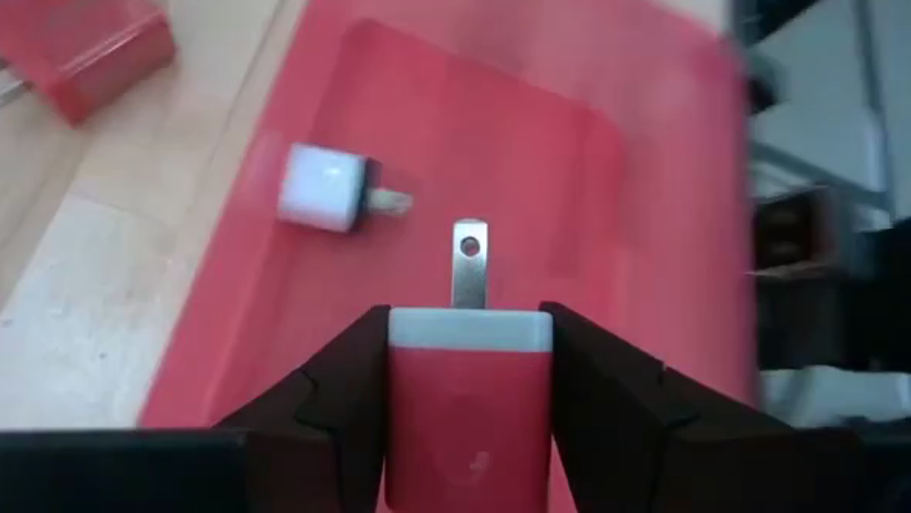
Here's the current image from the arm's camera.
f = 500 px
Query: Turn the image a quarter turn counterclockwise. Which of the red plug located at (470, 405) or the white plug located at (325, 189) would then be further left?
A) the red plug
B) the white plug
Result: B
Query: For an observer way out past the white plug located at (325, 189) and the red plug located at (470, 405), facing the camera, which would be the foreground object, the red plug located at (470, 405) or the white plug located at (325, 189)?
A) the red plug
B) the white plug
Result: B
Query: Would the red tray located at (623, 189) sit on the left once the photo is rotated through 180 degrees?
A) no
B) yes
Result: B
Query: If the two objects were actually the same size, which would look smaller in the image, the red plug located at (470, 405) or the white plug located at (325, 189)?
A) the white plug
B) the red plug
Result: A
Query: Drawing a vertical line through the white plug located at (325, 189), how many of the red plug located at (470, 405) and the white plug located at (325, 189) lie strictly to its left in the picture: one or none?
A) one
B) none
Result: B
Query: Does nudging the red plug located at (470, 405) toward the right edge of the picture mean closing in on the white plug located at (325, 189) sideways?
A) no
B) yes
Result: A
